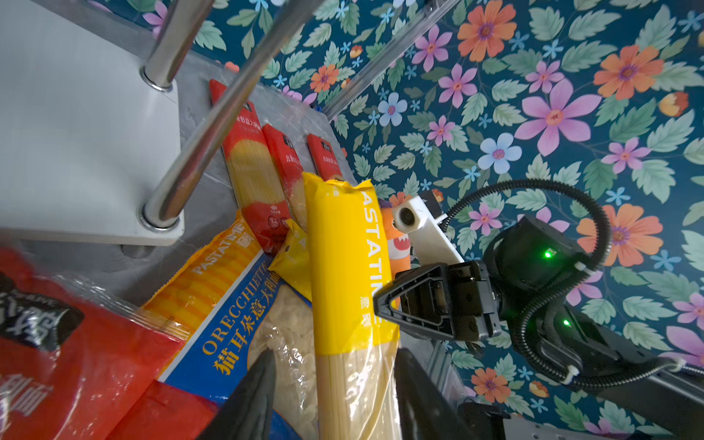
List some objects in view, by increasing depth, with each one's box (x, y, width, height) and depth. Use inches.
- red plastic food bag: [107, 380, 110, 60], 7.1 in
- red noodle package: [209, 80, 82, 174], 14.7 in
- red noodle package: [263, 124, 44, 107], 17.6 in
- red noodle package: [307, 134, 37, 47], 22.6 in

